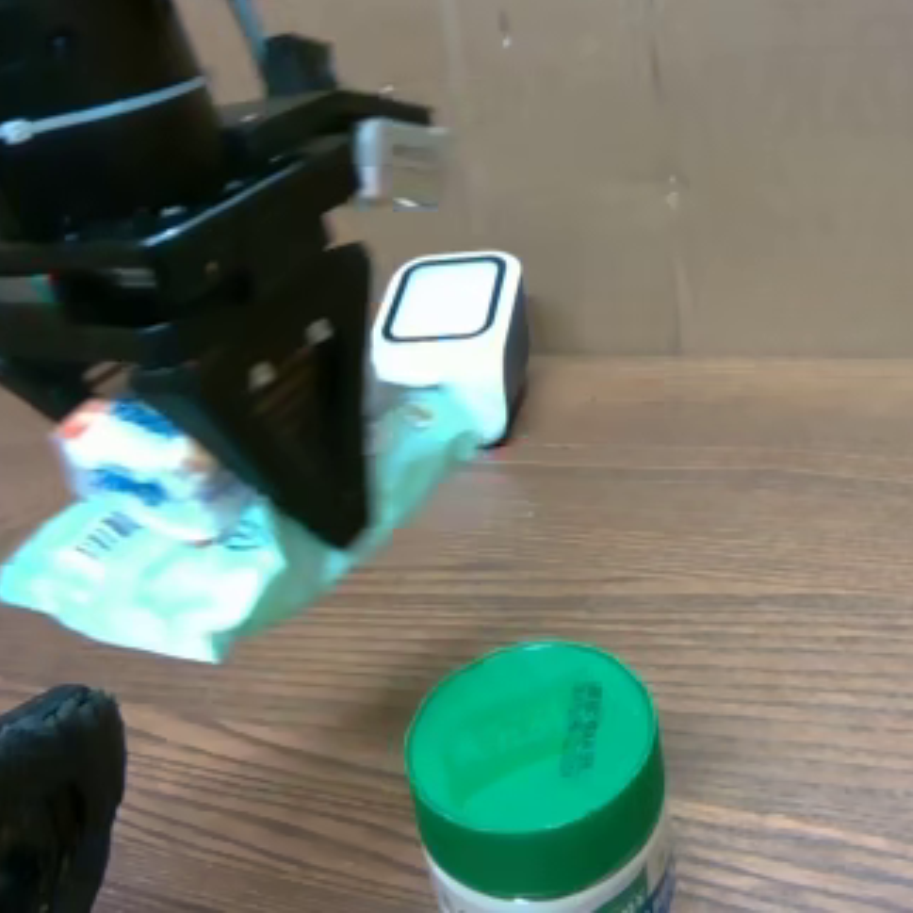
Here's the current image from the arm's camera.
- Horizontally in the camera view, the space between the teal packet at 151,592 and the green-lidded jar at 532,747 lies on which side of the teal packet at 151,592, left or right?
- Right.
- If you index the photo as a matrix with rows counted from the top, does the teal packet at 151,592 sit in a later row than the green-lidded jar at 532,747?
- No.
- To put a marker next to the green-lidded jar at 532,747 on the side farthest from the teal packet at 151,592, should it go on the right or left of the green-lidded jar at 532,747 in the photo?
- Right.
